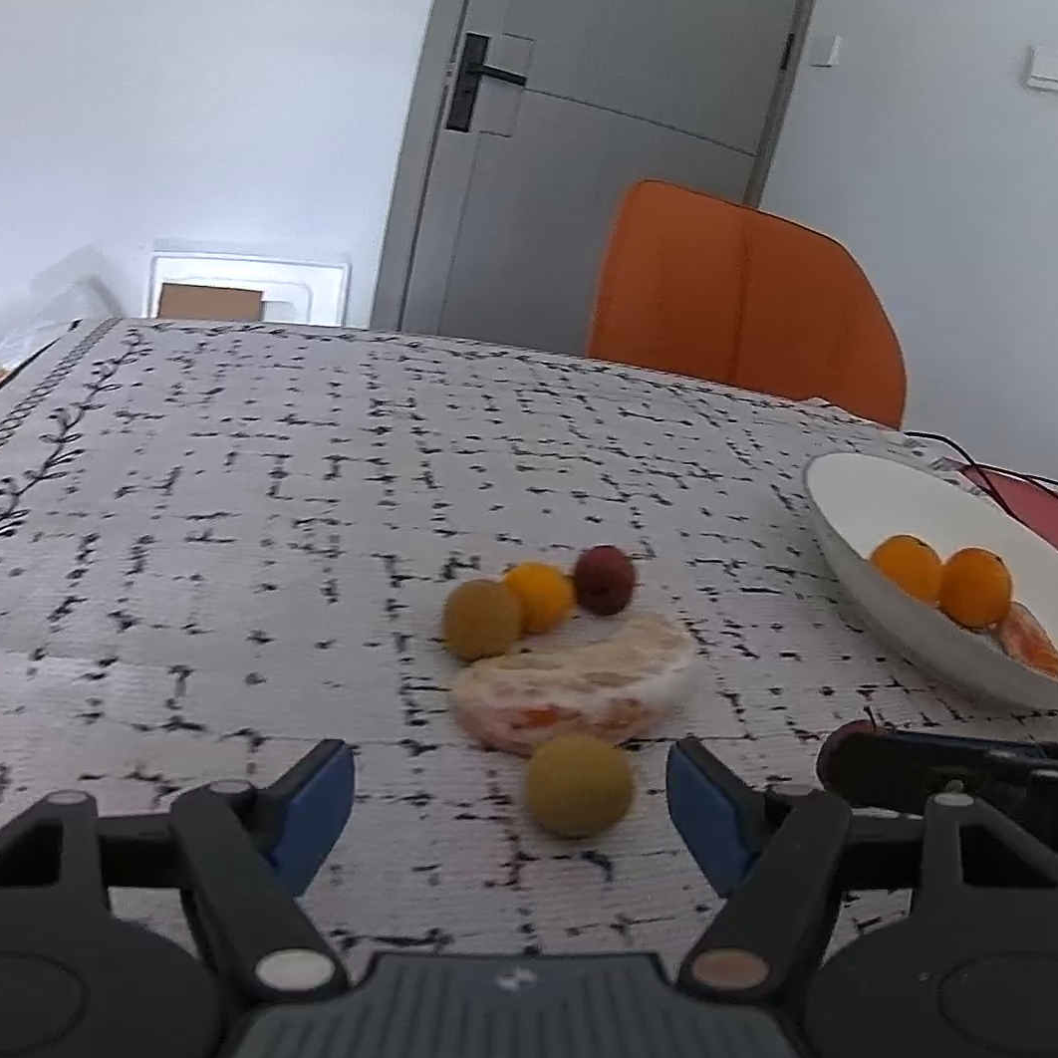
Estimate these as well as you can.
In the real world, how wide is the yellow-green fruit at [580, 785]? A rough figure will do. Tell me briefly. Close to 1 inch.
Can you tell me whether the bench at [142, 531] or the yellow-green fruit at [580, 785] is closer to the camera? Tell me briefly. That would be the yellow-green fruit.
